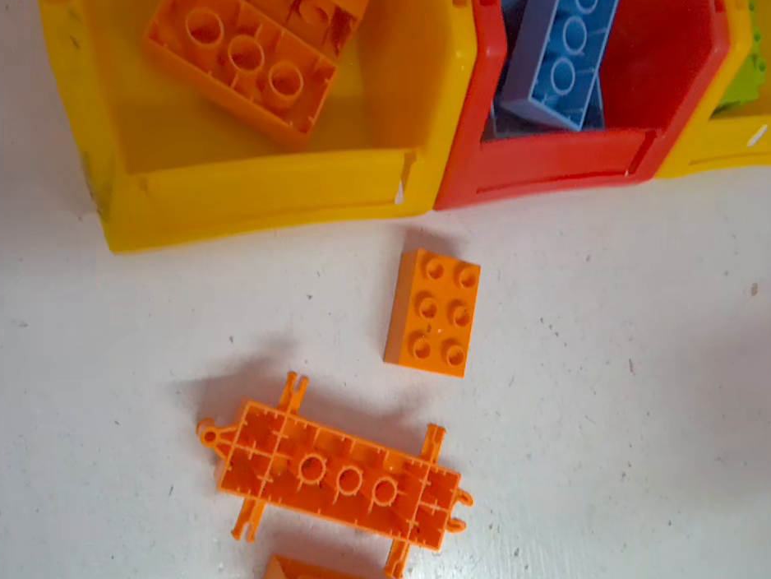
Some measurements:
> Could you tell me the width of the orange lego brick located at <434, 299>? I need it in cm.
3.6 cm.
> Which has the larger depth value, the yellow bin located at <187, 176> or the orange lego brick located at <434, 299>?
The orange lego brick.
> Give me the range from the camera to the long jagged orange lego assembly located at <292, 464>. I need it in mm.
214 mm.
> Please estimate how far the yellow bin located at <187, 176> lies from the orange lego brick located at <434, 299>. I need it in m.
0.106 m.
